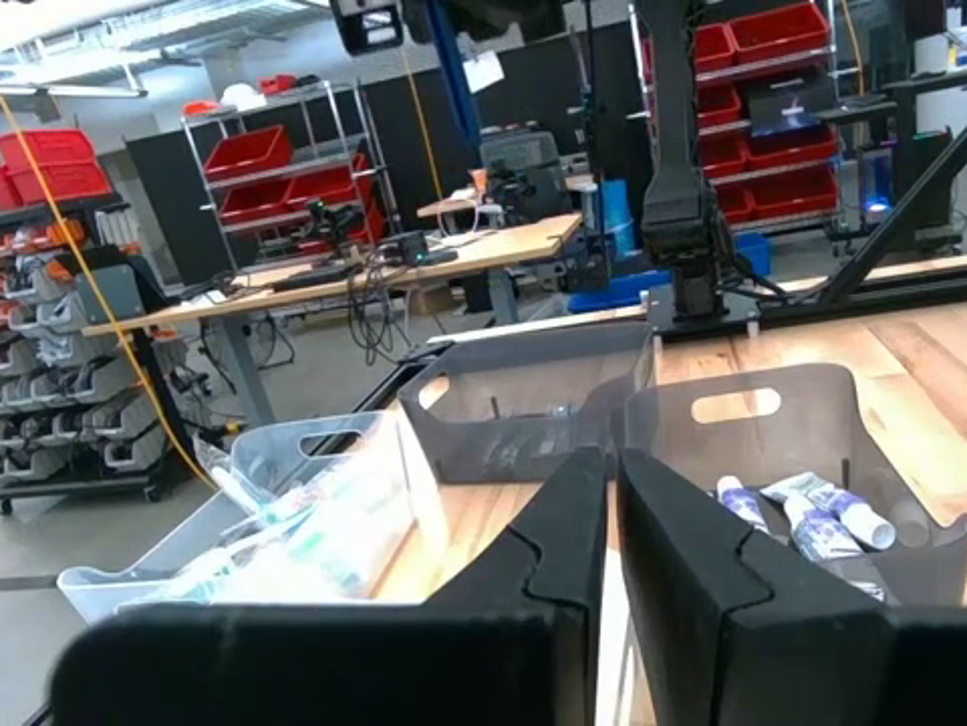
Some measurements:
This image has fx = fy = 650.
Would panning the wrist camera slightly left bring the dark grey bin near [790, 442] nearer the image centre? No.
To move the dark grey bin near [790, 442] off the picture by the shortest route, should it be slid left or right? Right.
